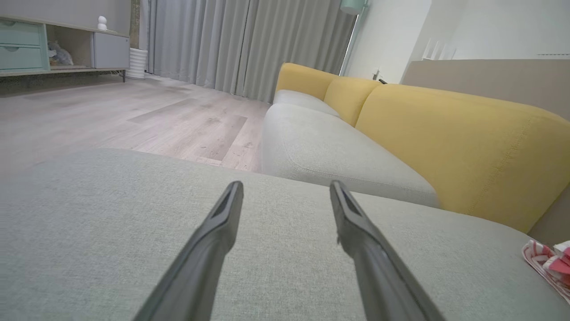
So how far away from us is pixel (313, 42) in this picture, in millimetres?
Depth: 3264mm.
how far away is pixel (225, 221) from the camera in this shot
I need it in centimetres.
Pixel (225, 221) sits about 8.1cm away.
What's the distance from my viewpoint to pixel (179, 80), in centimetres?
The depth is 333.2cm.
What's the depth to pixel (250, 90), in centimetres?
Maybe 350.6cm.
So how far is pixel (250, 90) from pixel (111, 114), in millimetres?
Somewhere around 2306mm.
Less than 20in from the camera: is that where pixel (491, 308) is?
yes
